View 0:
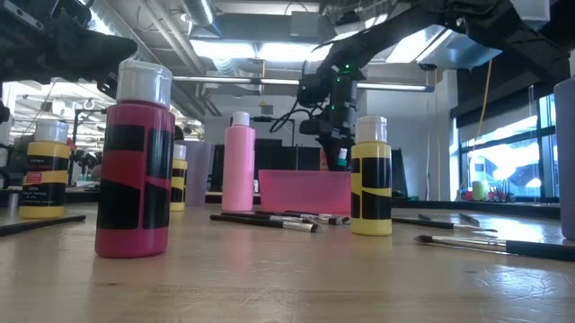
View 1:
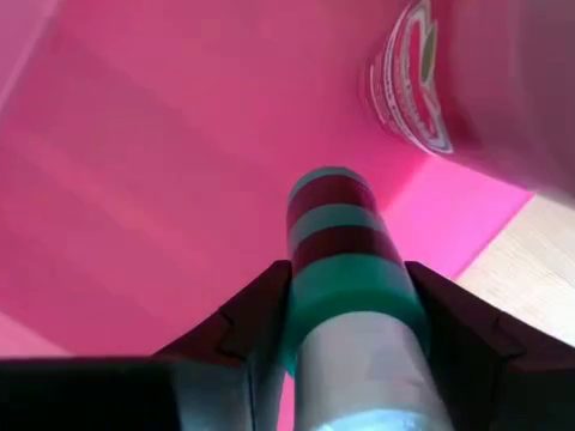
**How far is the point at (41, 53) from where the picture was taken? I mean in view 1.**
17.3 cm

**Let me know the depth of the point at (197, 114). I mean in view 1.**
17.5 cm

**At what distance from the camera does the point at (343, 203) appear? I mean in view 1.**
11.0 cm

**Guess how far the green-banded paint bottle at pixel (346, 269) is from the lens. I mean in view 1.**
8.2 cm

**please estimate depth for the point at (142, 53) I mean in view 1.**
17.0 cm

